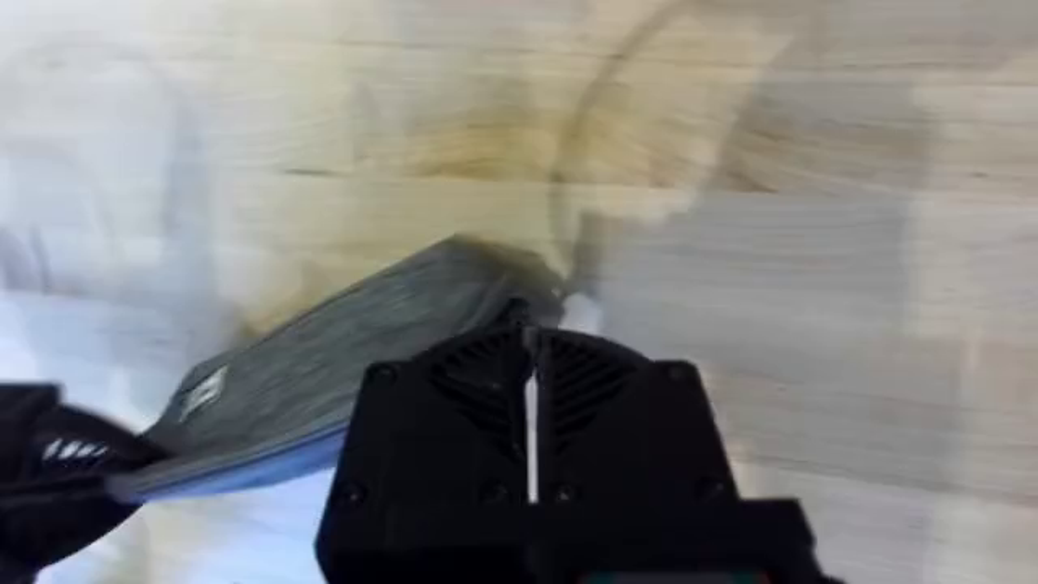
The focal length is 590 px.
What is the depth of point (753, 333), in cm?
28.3
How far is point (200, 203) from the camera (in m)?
0.35
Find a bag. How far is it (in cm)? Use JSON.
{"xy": [326, 373], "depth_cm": 27.8}
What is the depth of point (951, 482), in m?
0.28
